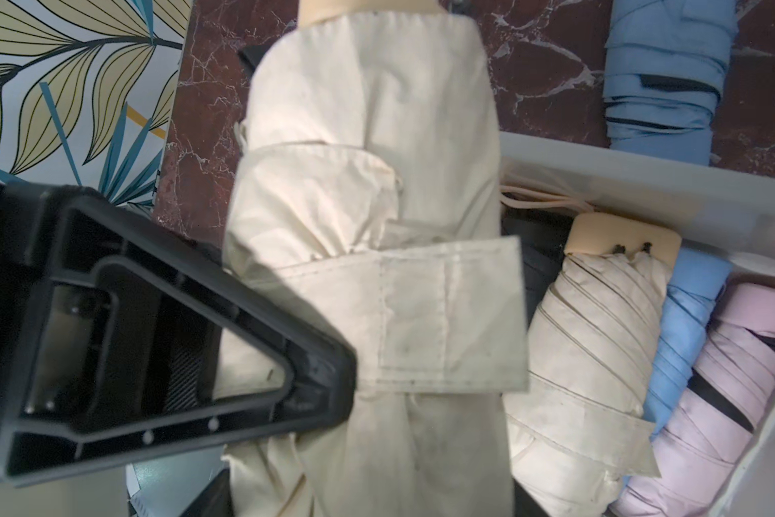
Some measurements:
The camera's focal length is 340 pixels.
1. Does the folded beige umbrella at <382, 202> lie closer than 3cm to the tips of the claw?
no
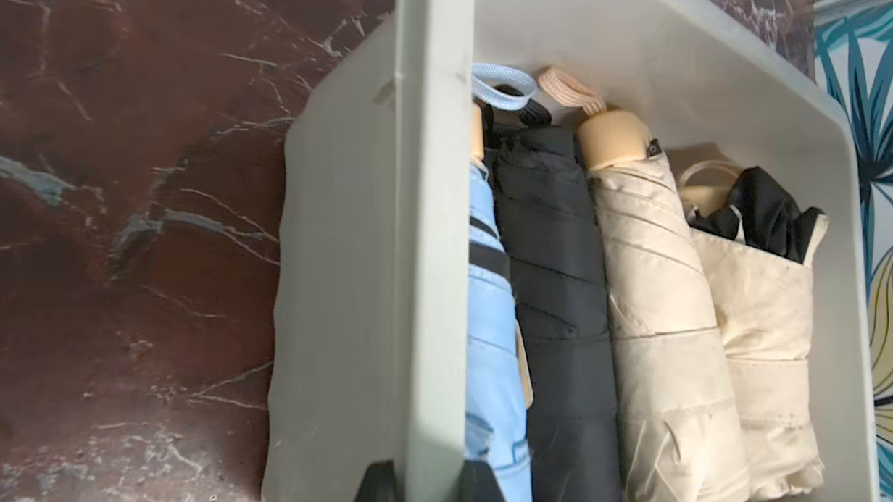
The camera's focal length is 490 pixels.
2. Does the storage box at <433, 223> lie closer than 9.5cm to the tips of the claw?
yes
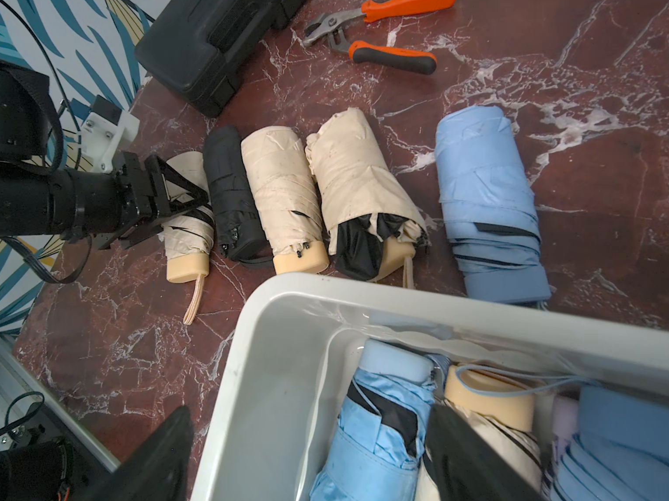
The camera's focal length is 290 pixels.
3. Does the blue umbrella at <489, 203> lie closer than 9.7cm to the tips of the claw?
no
